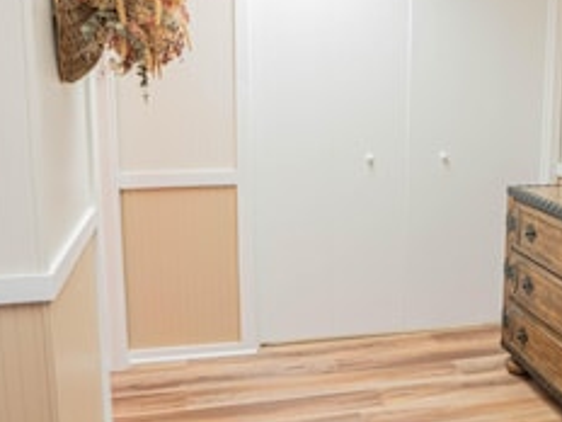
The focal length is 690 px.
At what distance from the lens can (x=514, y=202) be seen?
2.99 metres

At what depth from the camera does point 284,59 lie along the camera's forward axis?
332 centimetres

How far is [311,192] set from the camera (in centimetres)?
346

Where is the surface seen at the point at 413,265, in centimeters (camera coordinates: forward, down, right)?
(361, 29, 71)

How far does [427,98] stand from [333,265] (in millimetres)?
980

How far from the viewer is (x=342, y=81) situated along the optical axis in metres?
3.36

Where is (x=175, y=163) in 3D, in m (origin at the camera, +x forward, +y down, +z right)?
(3.32, -0.23, -0.45)

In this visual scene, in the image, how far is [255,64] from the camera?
3.30 metres

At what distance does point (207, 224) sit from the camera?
3.41 meters

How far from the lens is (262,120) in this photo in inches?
132

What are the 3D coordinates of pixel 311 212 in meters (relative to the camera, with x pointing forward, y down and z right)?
(3.48, 0.00, 0.17)

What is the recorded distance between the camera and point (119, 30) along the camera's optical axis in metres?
1.83

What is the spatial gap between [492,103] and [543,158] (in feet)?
1.42

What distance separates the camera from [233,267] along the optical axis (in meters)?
3.47

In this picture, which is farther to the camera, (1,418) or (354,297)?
(354,297)

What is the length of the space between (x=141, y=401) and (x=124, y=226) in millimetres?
769

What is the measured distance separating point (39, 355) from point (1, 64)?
0.72m

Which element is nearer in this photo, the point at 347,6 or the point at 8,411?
the point at 8,411

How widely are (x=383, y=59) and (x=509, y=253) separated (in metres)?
1.14

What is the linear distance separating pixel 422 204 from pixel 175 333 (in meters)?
1.36
